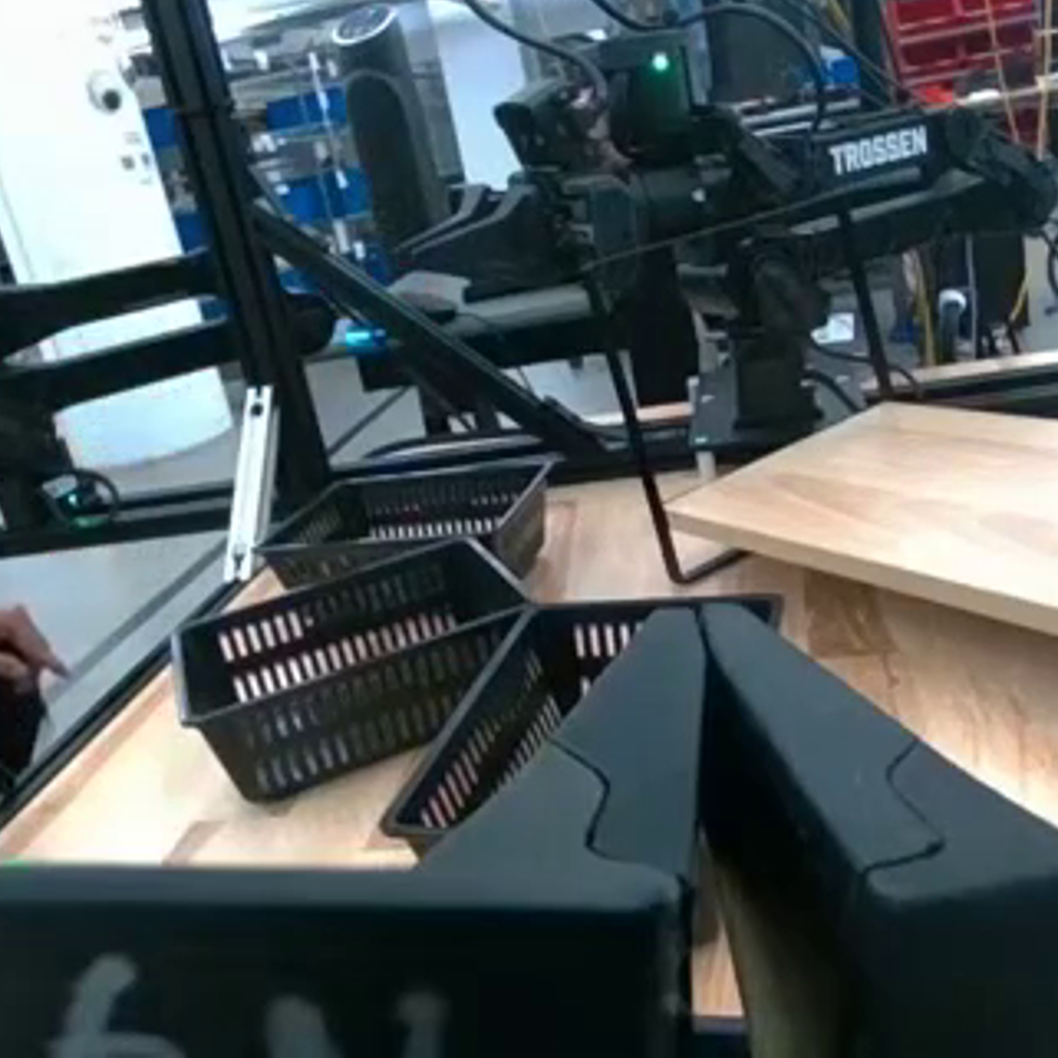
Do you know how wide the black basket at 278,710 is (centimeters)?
14.7 cm
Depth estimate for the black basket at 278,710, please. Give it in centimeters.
46.8 cm
